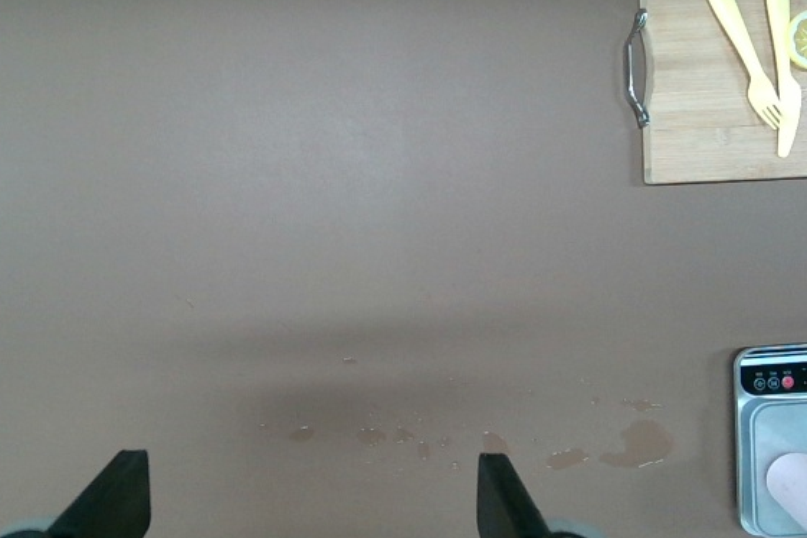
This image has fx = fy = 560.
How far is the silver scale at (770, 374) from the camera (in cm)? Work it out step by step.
True size ≈ 19.5 cm
Edges: (770, 347), (770, 537)
Size in pixels = 537 − 347 = 190 px
Depth = focal length × true size / size in pixels = 560 × 19.5 / 190 = 57.5 cm
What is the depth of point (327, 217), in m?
0.581
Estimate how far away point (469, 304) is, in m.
0.588
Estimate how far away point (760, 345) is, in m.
0.591
